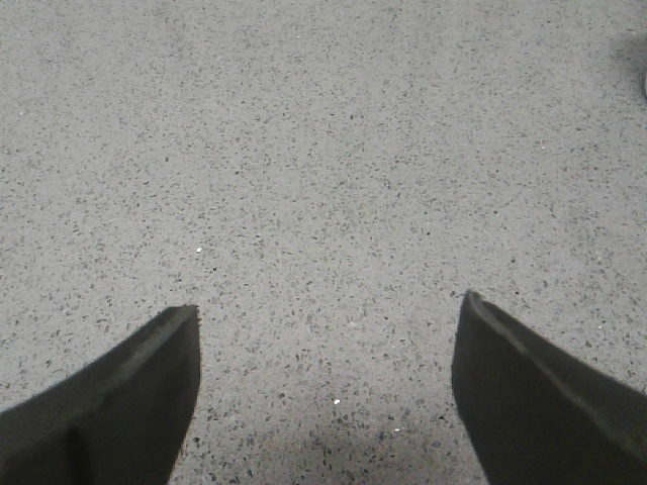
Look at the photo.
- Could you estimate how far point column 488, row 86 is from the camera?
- ~0.356 m
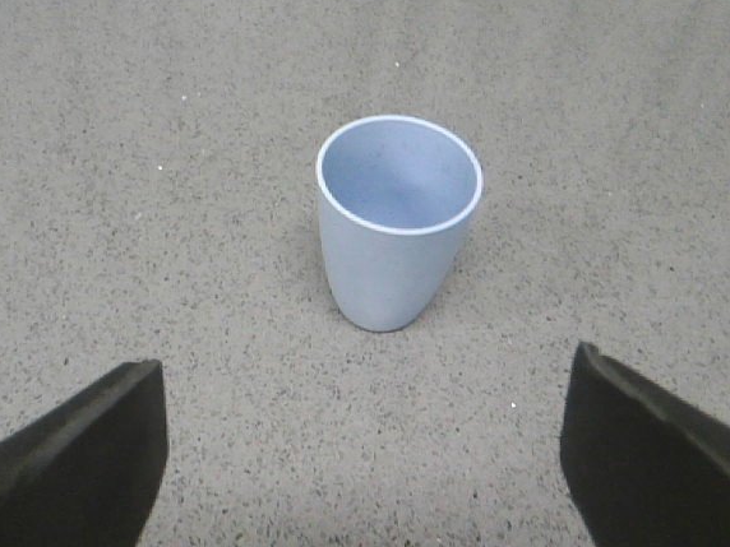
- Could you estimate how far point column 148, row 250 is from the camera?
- ~0.383 m
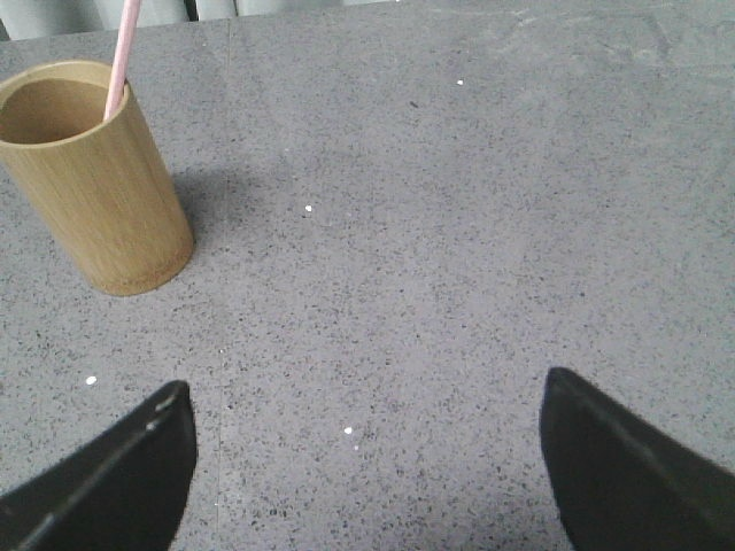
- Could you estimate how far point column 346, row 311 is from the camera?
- ~0.372 m
